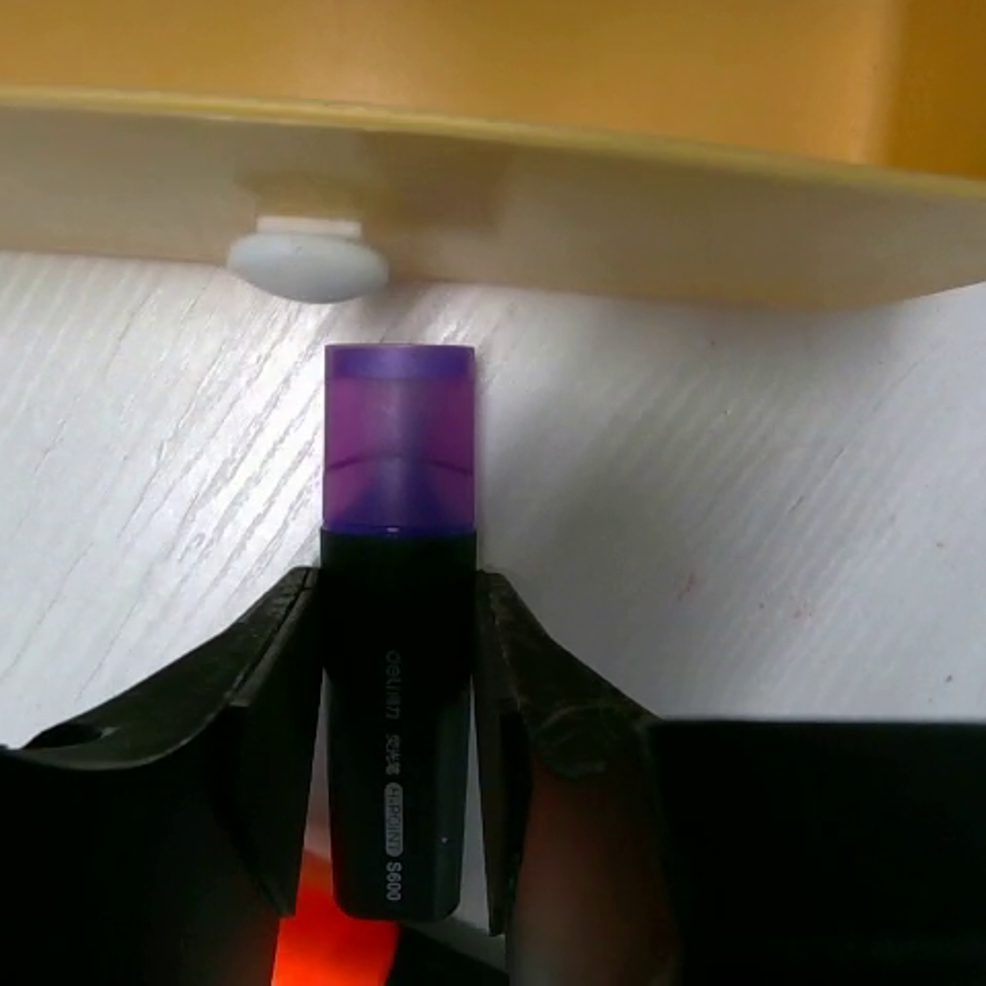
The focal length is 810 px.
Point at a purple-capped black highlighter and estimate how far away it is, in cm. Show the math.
Position in the image: (399, 401)
Opposite edges: (398, 346), (398, 919)
Apparent size = 919 − 346 = 573 px
Physical size ≈ 9.8 cm
Depth = focal length × physical size ÷ apparent size = 810 × 9.8 ÷ 573 = 13.9 cm
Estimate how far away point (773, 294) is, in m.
0.135
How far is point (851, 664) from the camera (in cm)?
15.0
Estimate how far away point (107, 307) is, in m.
0.150
